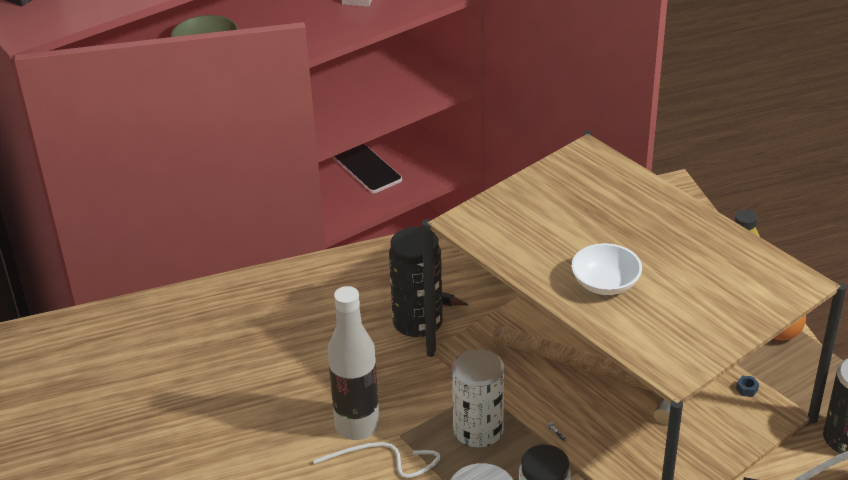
Estimate depth: the bowl near (x=606, y=268).
Answer: About 176 cm
Of the two, the point at (x=67, y=84) and the point at (x=743, y=310), which one is farther back?
Answer: The point at (x=67, y=84)
Compute the norm of the vector from the jar near (x=412, y=282) to the bowl near (x=606, y=268).
Answer: About 31 cm
Quick one: depth of the jar near (x=412, y=282)?
Answer: About 195 cm
Find the real distance, not the image one, between the nut near (x=747, y=382) and the point at (x=67, y=84).
Answer: About 108 cm
